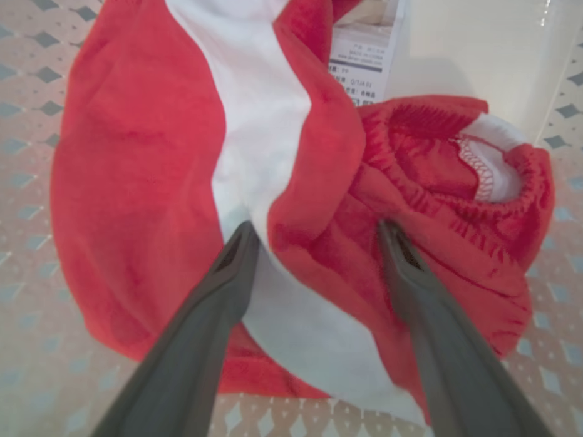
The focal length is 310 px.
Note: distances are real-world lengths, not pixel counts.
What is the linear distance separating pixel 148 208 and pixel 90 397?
0.234ft

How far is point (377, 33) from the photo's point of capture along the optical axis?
13.2 centimetres

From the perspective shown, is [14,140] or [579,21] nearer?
[579,21]

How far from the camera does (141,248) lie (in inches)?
4.94

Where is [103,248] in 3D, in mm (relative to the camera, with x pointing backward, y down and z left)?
(-123, 11, 70)

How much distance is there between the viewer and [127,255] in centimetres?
12.4

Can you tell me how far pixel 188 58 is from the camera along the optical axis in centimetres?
12.6

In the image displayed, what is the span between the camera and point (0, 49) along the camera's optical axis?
0.369 ft

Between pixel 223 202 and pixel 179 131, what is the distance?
3.9cm

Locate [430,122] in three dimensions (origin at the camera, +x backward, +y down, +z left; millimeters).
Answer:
(-111, -37, -54)

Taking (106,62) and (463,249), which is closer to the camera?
(463,249)

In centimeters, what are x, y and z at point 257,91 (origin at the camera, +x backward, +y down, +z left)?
(-11.4, -4.7, 1.2)

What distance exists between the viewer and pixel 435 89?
0.443 feet

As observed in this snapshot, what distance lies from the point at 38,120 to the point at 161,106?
0.050 metres

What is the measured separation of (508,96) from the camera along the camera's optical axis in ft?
0.415

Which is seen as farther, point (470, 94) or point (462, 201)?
point (470, 94)

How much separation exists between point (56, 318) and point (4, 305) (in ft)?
0.059

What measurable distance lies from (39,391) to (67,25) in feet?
0.462

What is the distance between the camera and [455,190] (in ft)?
0.366

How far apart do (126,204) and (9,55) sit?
6.7 centimetres

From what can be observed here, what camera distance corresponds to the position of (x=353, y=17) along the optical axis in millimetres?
132
